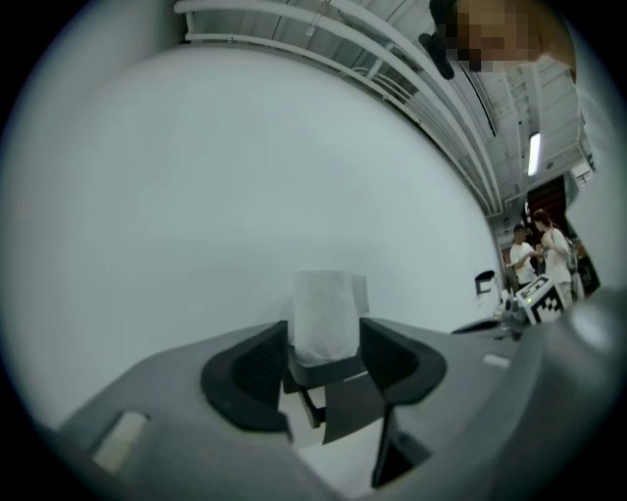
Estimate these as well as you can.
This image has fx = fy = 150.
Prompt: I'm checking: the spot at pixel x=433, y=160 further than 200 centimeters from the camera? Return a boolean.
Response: False

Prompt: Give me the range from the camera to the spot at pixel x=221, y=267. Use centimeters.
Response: ~19.8 centimeters.

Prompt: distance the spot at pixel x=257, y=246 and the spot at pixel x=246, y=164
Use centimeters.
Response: ~17.4 centimeters.

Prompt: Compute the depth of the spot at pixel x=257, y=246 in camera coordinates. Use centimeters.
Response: ~23.1 centimeters.

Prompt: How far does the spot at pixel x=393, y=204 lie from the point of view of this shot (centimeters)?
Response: ~43.9 centimeters.

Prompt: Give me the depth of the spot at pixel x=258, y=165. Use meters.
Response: ~0.269 meters.

